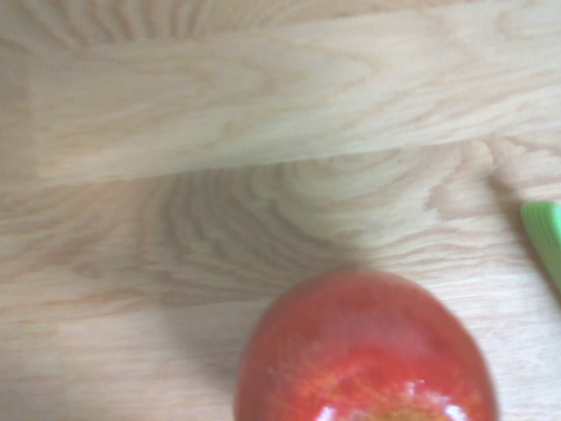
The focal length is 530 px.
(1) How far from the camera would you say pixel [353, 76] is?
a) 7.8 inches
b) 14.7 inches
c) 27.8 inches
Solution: a
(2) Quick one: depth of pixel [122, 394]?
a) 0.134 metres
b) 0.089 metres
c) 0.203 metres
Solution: c
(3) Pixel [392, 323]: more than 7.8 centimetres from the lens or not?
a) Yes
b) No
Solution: a
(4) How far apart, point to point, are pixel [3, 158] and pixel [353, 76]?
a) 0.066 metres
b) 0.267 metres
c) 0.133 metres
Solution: c
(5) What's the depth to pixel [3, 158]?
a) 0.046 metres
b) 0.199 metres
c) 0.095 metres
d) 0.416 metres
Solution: b
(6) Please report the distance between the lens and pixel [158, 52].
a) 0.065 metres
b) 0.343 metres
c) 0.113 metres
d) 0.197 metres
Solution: d
